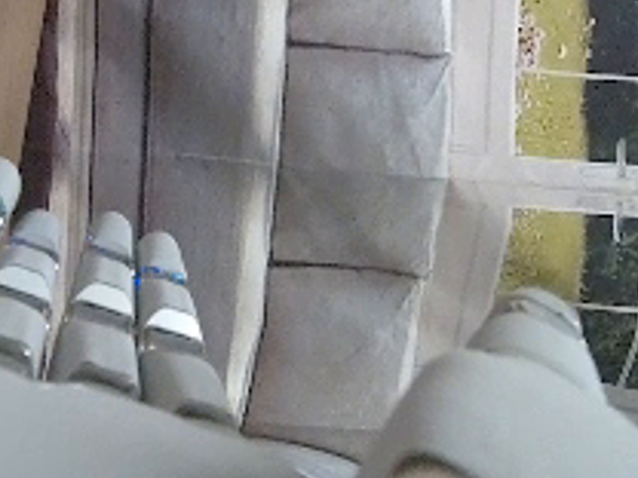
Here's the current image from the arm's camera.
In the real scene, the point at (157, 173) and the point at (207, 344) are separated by 15.3 cm, point to point.
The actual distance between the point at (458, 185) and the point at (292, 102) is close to 16.3 cm.
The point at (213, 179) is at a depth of 61.9 cm.
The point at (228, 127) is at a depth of 60.8 cm.
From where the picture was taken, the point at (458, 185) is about 63.1 cm away.
